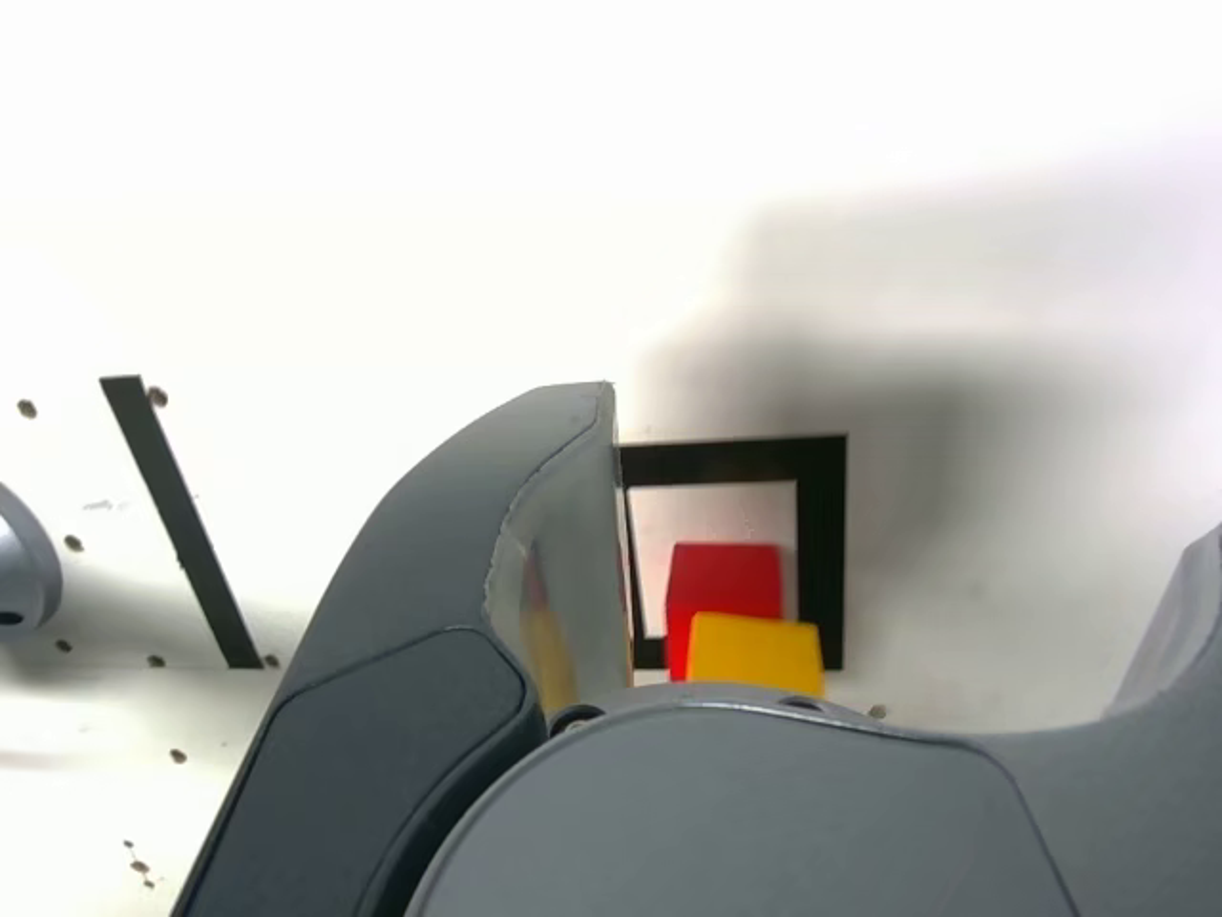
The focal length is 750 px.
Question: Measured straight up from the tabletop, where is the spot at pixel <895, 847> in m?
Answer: It's 0.210 m up.

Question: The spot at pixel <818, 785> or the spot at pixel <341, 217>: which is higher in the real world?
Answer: The spot at pixel <818, 785> is higher.

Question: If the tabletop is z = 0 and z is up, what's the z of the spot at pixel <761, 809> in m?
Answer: It's 0.208 m up.

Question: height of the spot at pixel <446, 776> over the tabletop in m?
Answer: Its height is 0.205 m.

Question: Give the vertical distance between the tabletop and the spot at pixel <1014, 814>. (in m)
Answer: Its height is 0.206 m.

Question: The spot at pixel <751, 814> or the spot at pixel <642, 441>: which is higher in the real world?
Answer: The spot at pixel <751, 814> is higher.

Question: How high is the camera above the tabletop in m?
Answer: It's 0.246 m up.

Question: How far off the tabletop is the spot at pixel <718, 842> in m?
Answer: It's 0.210 m up.

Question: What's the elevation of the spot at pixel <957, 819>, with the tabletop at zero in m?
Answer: It's 0.207 m up.

